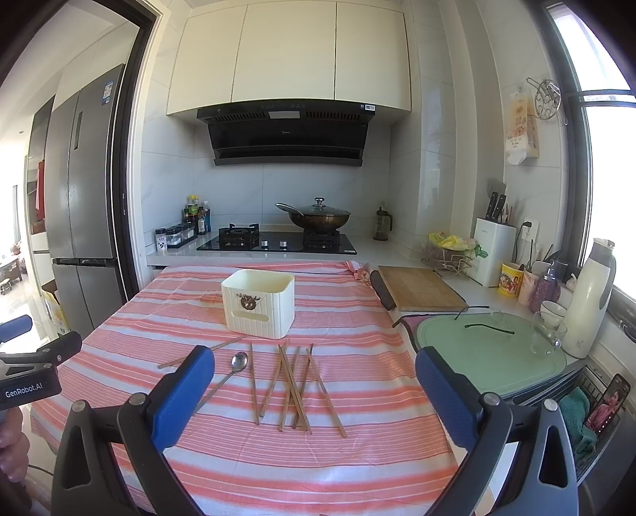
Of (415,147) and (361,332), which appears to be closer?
(361,332)

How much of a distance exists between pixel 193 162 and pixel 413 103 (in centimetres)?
134.6

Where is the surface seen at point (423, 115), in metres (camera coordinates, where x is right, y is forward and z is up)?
(0.488, 0.838, 0.709)

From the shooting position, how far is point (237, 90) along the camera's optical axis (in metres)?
0.888

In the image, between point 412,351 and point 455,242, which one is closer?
point 412,351

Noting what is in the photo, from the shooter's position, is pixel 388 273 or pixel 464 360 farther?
pixel 388 273

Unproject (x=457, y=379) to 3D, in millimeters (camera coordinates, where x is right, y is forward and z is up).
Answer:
(57, 78, -41)

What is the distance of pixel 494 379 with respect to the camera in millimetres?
320

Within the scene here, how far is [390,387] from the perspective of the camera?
418 millimetres

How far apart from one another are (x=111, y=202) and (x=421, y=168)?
4.618ft

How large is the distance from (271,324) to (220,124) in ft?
3.754

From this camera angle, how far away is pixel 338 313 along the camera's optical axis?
68.2 cm

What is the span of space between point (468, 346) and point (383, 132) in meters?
1.365

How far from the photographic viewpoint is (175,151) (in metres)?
1.099

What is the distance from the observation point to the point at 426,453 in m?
0.271

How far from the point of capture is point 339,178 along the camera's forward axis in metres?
1.402

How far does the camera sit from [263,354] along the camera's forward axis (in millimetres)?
508
